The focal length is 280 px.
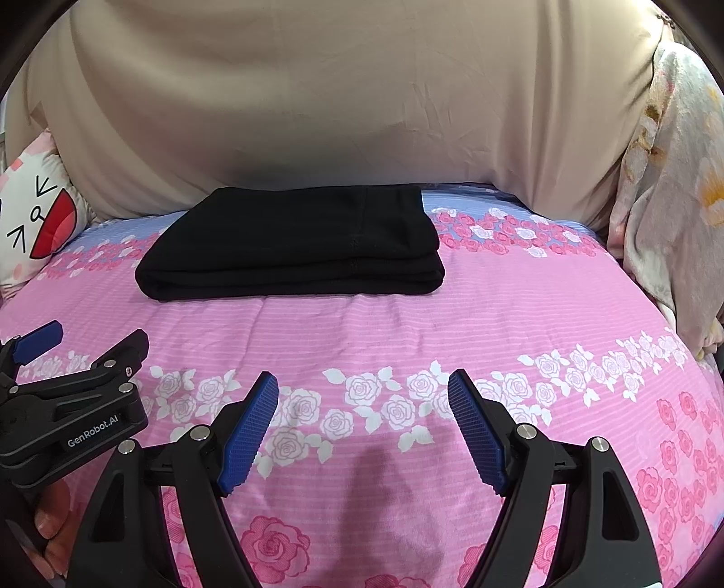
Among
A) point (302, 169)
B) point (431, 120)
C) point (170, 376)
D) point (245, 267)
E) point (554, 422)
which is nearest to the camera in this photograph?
point (554, 422)

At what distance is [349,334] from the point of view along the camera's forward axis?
208mm

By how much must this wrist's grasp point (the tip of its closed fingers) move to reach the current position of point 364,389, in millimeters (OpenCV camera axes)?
(-1, 17, 41)

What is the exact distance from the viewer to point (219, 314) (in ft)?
0.733

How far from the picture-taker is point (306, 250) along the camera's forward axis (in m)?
0.225

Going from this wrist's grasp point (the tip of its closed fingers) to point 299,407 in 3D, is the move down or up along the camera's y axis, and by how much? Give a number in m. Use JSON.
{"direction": "down", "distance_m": 0.025}

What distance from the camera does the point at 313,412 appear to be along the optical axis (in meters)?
0.156

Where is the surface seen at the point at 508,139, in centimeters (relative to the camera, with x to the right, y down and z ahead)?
(23.3, -26.7, 35.1)

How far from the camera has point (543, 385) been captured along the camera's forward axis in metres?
0.168

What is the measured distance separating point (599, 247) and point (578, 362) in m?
0.339

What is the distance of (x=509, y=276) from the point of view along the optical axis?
28.4 centimetres

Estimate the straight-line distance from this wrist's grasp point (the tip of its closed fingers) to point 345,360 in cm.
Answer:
6.0

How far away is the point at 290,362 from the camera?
0.186 m

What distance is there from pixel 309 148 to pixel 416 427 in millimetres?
371

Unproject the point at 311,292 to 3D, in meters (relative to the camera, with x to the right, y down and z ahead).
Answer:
(-0.047, -0.010, 0.246)

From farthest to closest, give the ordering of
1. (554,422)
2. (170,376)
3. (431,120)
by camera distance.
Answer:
(431,120), (170,376), (554,422)

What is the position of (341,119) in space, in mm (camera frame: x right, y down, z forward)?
(-30, -248, 315)

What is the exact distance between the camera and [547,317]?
8.95 inches

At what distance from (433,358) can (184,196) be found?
517 mm

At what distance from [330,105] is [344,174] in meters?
0.121

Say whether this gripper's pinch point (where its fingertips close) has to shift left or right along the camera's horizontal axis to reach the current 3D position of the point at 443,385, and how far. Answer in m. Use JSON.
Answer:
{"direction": "right", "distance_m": 0.051}

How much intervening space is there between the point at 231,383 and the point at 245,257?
0.109 m

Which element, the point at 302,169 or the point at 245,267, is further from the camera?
the point at 302,169

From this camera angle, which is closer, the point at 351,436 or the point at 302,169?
the point at 351,436

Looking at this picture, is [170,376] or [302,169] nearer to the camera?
[170,376]

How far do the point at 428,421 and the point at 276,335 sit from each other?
5.01 inches

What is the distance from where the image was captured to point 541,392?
0.163 meters
